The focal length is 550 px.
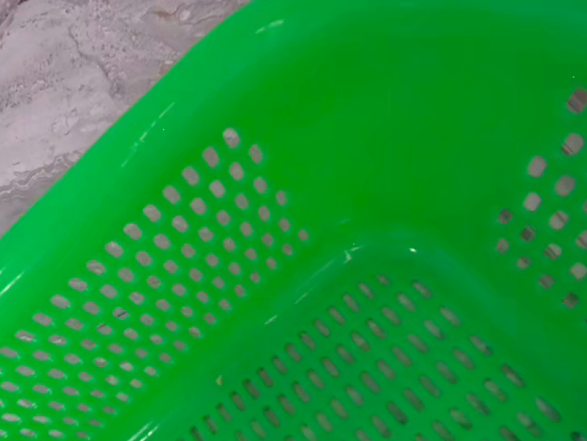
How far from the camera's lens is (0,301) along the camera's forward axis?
135mm

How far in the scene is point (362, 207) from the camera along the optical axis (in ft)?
0.653

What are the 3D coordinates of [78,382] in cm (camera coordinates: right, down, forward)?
(-7.1, 5.1, 17.1)

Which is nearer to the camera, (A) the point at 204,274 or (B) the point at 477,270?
(A) the point at 204,274

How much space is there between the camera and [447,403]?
0.648 ft

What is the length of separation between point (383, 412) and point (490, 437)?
0.029 meters

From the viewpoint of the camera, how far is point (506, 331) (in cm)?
20.2

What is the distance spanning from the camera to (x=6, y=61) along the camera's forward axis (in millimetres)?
292

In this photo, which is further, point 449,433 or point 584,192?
point 449,433

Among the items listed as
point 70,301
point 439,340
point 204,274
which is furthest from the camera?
point 439,340

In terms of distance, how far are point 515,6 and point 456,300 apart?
3.76 inches

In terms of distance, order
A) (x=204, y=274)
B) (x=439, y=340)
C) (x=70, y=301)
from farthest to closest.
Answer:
(x=439, y=340), (x=204, y=274), (x=70, y=301)

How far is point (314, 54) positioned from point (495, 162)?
56 mm

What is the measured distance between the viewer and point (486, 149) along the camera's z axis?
6.63 inches

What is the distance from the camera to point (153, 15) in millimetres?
282

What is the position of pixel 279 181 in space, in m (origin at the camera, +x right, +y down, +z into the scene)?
(-0.006, -0.011, 0.177)

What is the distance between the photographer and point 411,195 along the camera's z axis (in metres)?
0.192

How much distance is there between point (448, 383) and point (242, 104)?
110mm

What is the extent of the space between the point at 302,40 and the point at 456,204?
0.074 meters

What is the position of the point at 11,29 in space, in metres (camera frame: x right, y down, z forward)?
(-0.164, -0.108, 0.298)

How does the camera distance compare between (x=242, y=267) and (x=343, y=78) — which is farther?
(x=242, y=267)

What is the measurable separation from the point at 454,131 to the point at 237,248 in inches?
2.65

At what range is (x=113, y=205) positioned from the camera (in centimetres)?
14.2
